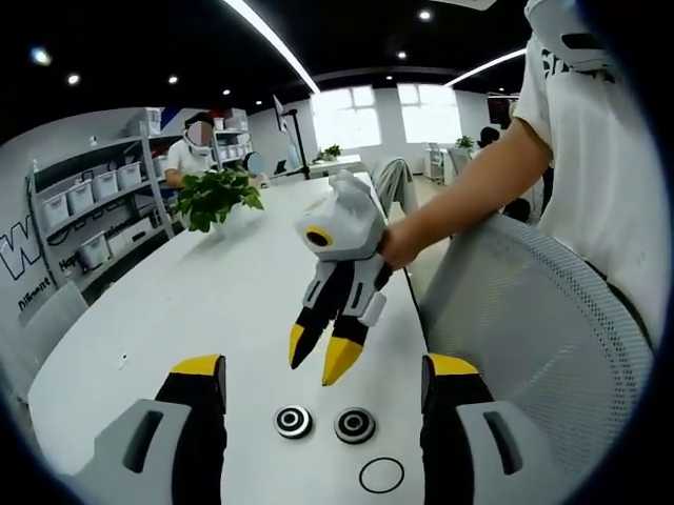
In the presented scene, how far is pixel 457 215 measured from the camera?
0.25m

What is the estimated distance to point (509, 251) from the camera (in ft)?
0.66

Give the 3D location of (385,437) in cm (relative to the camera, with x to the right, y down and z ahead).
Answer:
(5.7, 19.1, 17.3)

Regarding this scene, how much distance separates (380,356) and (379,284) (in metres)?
0.13

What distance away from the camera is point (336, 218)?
19.6cm

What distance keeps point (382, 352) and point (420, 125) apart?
20.111ft

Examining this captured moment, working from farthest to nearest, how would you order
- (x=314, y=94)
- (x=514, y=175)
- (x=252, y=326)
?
(x=314, y=94)
(x=252, y=326)
(x=514, y=175)

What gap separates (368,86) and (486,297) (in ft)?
20.18

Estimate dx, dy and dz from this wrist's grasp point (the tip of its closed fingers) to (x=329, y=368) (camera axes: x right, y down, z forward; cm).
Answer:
(-0.6, 3.9, 6.2)

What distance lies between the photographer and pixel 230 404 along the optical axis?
0.23m

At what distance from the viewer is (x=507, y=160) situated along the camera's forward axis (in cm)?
20.2

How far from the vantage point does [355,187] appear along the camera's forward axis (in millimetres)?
194

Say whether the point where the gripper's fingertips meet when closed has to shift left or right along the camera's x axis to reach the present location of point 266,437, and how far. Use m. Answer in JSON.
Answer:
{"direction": "left", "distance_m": 0.079}

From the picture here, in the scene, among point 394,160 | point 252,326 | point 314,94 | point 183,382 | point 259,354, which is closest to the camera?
point 183,382

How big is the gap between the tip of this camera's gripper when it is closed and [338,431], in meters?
0.14

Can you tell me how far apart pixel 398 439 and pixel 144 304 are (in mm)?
693

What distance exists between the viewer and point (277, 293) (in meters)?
0.45

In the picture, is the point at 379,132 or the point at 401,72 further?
the point at 379,132

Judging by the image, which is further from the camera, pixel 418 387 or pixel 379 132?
pixel 379 132

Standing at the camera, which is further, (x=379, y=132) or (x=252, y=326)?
(x=379, y=132)

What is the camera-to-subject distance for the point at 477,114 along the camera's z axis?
4278mm

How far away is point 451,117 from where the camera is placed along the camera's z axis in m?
4.50

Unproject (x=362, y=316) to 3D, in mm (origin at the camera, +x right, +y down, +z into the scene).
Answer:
(27, 52, 190)

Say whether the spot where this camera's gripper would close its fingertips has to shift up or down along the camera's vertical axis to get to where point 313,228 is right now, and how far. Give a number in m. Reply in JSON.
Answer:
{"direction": "up", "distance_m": 0.084}

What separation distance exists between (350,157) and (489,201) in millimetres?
4516

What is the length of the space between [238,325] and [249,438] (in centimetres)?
22.0

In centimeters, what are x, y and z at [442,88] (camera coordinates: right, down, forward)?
(297.9, -452.8, 417.3)
